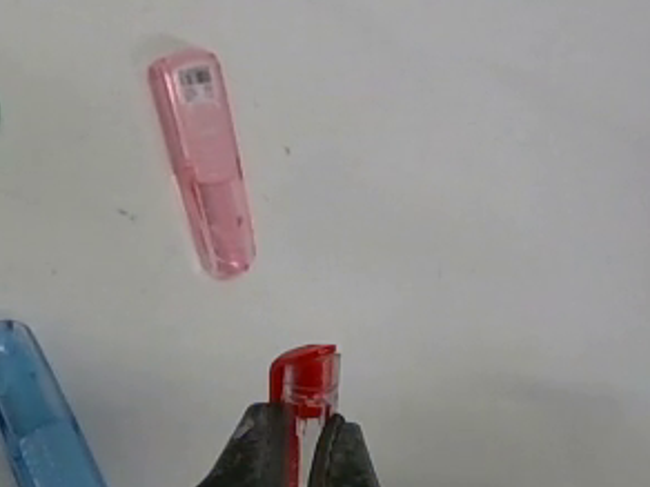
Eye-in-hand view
does the camera sit more than 89 cm from the point at x=352, y=96
Answer yes or no.
no
How far is the point at x=332, y=470 away from the point at x=515, y=41?
Around 38.2 cm.
Depth to the point at x=457, y=392, please.
Approximately 41.8 cm.
What depth does the camera see the point at x=337, y=152 at?
About 38.0 cm from the camera.
Tell me if the point at x=332, y=470 is farther away than the point at x=515, y=41. Answer yes or no.
no
How far back from the lens is the point at x=185, y=250?
About 33.3 cm.
Estimate how far from the lens the point at x=544, y=167 is.
About 46.5 cm from the camera.
